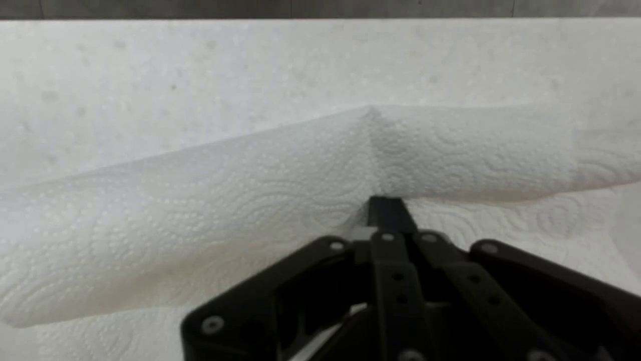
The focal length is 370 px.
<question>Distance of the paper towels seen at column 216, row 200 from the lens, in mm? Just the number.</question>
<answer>149</answer>
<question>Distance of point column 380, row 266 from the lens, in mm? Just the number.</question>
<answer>102</answer>
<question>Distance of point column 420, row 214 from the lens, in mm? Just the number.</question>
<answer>163</answer>
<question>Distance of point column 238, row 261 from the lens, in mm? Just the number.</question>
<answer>164</answer>
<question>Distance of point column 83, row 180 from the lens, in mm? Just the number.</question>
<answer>150</answer>
